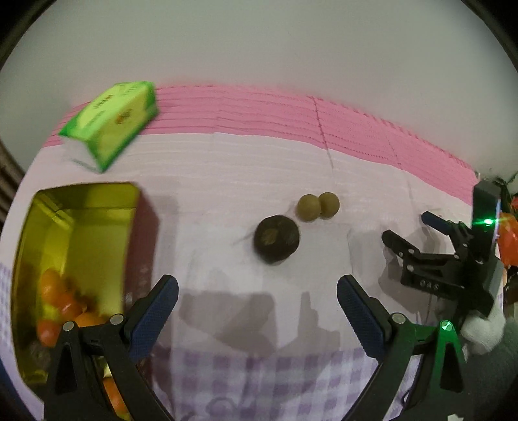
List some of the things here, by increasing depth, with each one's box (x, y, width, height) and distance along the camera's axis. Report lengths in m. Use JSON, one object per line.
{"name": "small green-brown fruit", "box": [296, 194, 25, 28], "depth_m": 0.188}
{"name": "small green-brown fruit", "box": [319, 192, 21, 26], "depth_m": 0.192}

